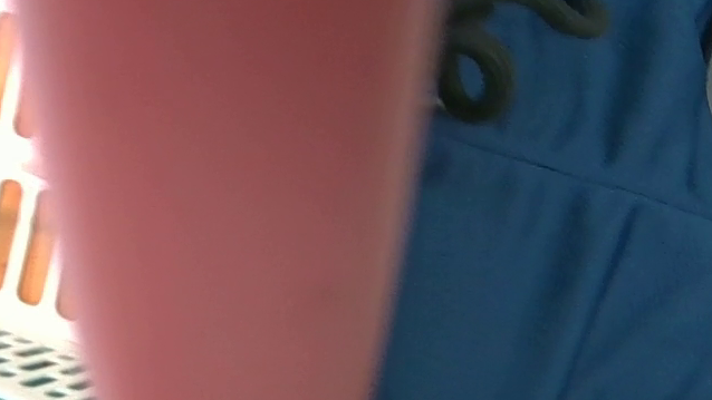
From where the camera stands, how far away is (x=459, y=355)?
0.282 metres

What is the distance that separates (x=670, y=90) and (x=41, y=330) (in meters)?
0.295

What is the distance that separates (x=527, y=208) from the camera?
0.281 metres

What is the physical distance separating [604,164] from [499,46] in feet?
0.194

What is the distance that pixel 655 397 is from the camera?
0.277 meters

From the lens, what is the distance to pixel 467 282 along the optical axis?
11.02 inches

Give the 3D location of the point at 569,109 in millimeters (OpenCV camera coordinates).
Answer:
(81, -34, 294)

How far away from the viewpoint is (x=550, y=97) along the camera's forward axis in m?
0.295

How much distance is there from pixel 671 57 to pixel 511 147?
2.64 inches

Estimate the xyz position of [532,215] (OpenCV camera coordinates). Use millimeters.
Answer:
(65, 6, 281)

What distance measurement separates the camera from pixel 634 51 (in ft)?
0.969

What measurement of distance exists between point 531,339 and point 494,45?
111mm

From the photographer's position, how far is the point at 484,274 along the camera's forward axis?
28.0 cm

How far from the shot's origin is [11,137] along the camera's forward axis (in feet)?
1.145
